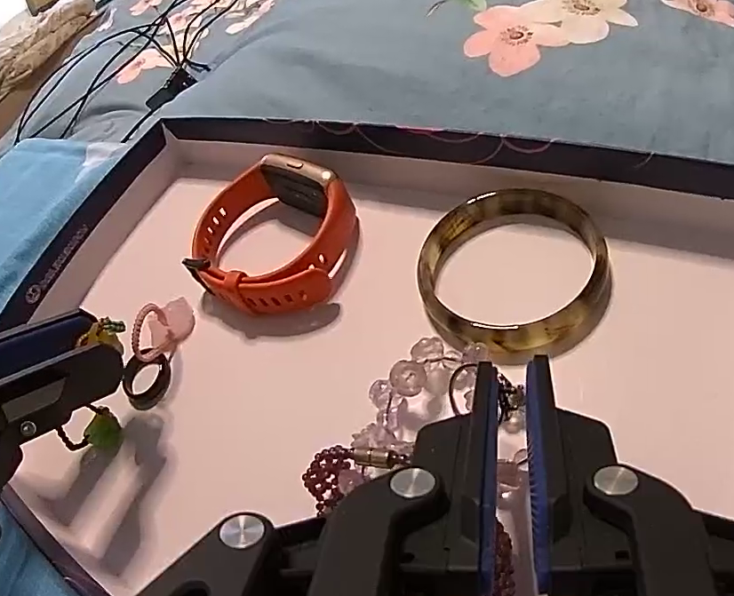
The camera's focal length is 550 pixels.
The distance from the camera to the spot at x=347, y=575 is 6.6 centimetres.
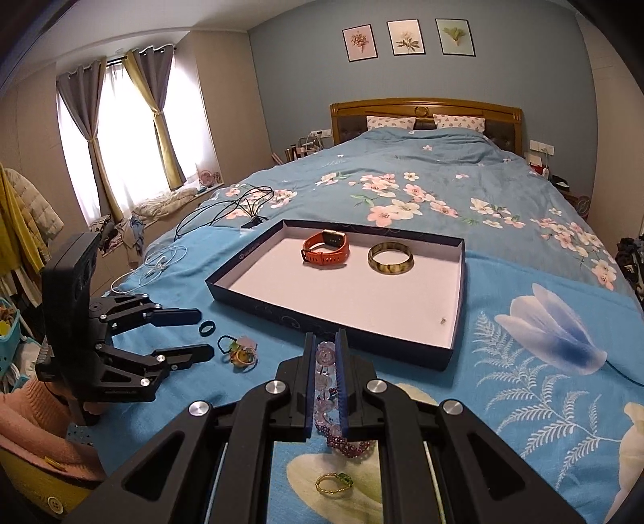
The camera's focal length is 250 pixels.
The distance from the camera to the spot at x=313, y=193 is 74.6 centimetres.
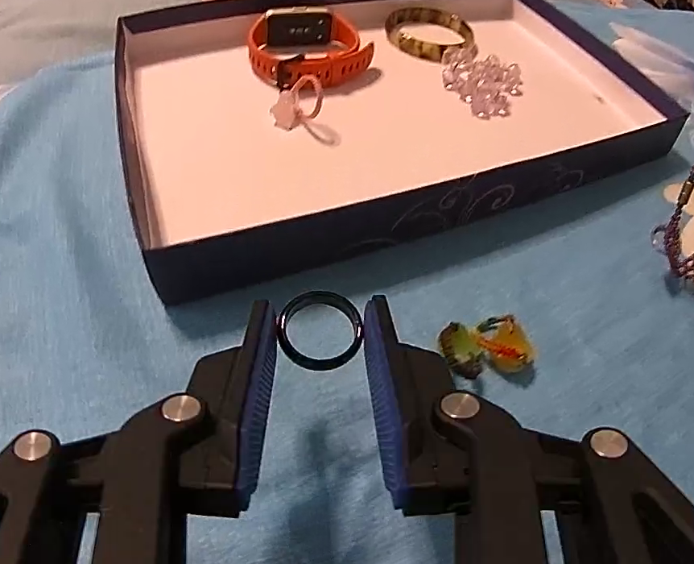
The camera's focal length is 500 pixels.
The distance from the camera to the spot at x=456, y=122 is 25.0 centimetres.
